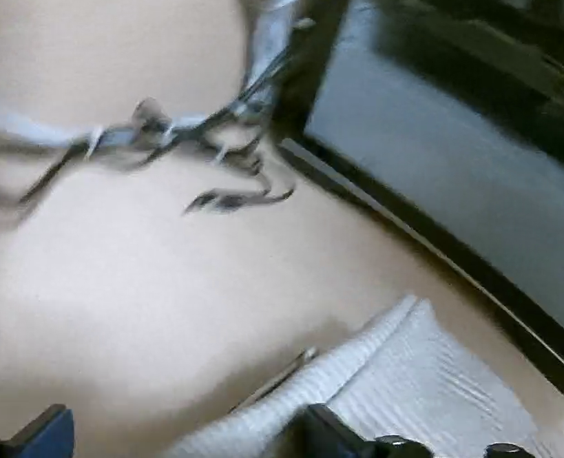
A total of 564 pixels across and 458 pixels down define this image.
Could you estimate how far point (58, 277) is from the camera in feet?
0.886

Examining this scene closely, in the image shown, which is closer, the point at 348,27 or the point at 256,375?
the point at 256,375

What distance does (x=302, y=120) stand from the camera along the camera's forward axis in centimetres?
40.9

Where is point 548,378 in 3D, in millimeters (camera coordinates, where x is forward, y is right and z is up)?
(329, 198, -96)

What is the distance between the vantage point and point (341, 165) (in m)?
0.398

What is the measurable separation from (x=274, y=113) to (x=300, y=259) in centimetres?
13.3

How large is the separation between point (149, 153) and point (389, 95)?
0.200 metres

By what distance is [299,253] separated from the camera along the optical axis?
37.7cm

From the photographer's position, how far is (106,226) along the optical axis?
323 millimetres

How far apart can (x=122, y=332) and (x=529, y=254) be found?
257 mm

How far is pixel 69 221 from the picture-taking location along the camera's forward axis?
0.313 meters

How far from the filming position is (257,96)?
0.432m

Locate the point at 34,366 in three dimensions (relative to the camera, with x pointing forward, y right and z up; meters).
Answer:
(0.217, -0.116, -0.063)

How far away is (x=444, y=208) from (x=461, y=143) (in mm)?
47

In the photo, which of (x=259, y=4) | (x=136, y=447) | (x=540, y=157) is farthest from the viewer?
(x=259, y=4)

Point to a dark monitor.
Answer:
(528,76)

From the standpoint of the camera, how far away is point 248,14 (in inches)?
16.07

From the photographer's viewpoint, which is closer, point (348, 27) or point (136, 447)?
point (136, 447)
